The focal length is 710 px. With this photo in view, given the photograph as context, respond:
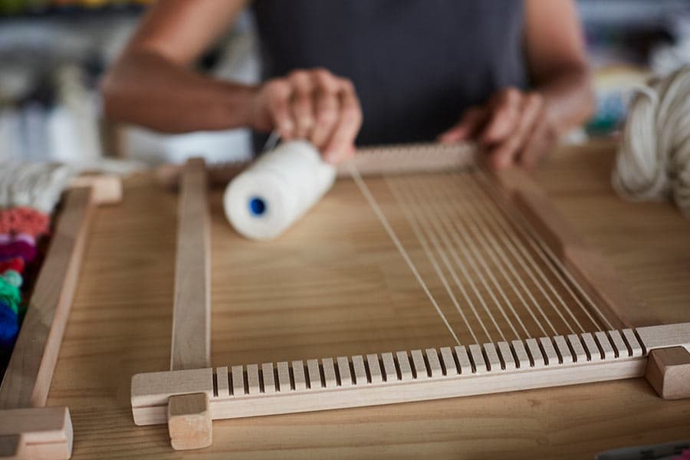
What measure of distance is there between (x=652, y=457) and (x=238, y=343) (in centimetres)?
34

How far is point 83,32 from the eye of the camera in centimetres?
222

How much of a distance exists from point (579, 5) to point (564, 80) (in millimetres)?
1044

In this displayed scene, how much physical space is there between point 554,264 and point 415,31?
25.2 inches

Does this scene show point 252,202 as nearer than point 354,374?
No

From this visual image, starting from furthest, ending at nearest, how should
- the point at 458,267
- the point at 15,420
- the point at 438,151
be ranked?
the point at 438,151 > the point at 458,267 > the point at 15,420

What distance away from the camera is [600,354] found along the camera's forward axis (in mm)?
563

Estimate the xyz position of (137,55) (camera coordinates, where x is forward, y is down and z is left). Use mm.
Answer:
(1120, -273, 325)

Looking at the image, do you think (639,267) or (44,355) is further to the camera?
(639,267)

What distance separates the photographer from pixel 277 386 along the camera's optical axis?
54cm

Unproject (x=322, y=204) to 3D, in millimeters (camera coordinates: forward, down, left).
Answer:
(869, -31, 27)

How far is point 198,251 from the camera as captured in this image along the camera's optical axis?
0.72 m

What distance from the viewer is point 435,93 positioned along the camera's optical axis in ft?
4.14

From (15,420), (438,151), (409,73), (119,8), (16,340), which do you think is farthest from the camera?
(119,8)

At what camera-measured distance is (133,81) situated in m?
1.10

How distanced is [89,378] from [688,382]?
18.9 inches

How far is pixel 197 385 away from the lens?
0.53 meters

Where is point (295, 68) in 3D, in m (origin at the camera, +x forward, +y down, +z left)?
(1.28, -0.29, 0.09)

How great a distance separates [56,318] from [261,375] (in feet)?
0.66

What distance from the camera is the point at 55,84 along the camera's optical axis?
2078 mm

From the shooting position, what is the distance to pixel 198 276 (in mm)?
678

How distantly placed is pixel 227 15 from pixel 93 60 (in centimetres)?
113
